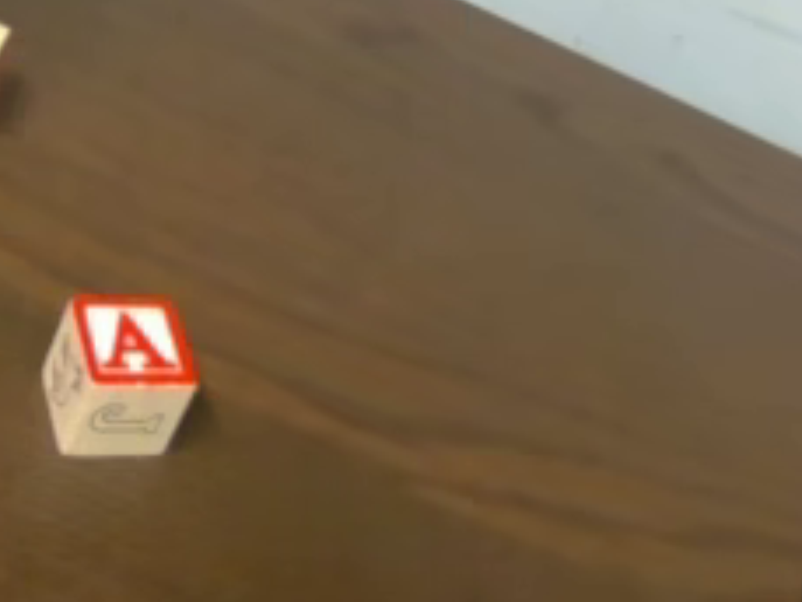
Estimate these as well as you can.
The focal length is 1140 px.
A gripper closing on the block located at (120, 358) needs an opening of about 4.2 cm.
